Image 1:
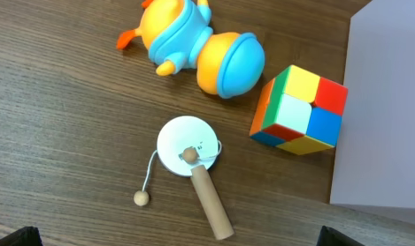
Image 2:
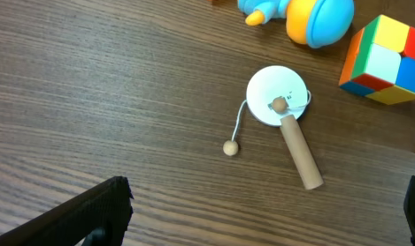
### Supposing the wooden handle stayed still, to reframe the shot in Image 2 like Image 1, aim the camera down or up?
Up

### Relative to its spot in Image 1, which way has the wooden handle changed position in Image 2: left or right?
Right

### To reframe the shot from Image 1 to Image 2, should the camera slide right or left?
Left

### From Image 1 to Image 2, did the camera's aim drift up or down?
Down

